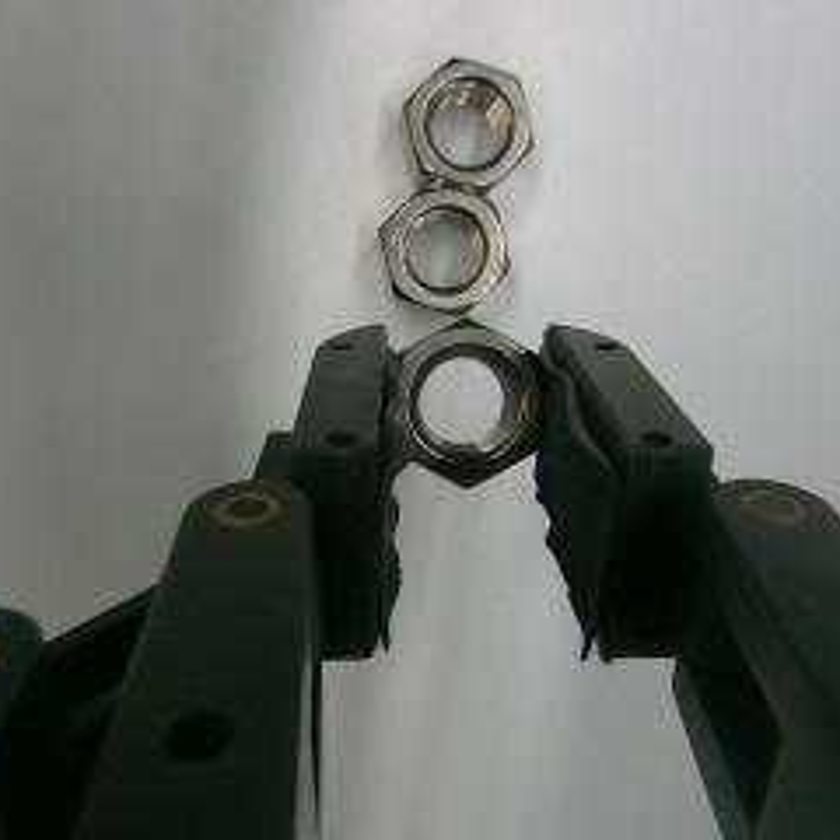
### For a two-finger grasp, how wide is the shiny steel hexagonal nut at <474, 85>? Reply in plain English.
Roughly 2.2 cm.

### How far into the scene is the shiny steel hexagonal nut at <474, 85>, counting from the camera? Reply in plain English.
Roughly 13.2 cm.

